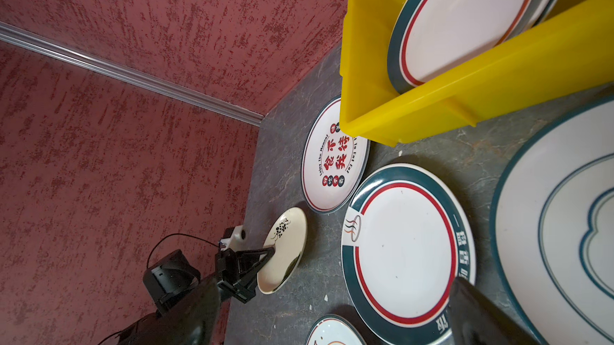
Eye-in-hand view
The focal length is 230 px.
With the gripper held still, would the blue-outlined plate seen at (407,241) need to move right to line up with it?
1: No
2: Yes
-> 1: No
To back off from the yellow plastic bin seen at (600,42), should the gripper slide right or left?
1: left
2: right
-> 1: left
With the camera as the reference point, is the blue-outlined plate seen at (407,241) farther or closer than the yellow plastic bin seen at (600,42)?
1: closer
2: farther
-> 2: farther
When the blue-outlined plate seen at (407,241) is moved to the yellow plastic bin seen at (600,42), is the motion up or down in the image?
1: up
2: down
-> 1: up
